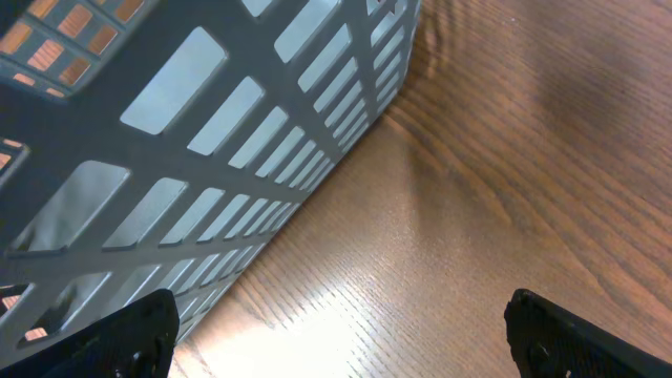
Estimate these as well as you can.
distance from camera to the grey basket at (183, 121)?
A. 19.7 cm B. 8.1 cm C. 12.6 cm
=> B.
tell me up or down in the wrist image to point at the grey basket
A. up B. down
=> A.
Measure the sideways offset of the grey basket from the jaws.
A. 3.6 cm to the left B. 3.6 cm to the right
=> A.
